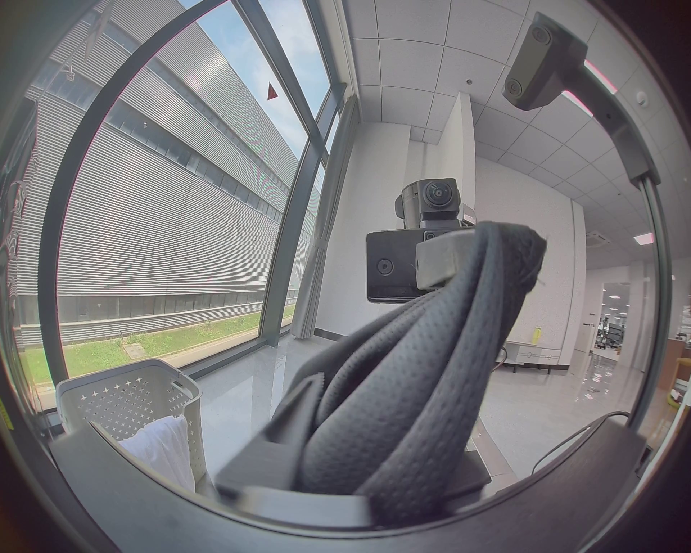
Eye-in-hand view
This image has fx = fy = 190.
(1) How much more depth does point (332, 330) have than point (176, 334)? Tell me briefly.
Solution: Point (332, 330) is 1.18 m farther back.
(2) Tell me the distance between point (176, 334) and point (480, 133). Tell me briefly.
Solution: Estimated: 3.62 m.
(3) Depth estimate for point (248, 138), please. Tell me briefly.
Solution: The camera is 0.83 m from point (248, 138).
